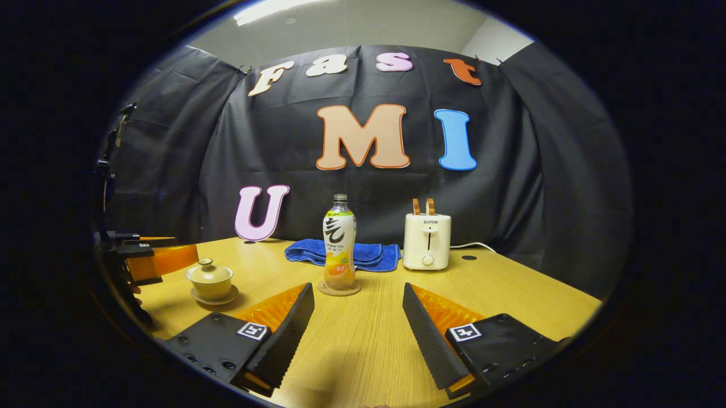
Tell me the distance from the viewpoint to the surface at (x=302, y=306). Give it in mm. 101 mm
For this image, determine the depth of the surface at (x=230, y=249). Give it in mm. 516 mm
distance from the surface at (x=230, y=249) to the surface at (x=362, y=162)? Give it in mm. 611 mm
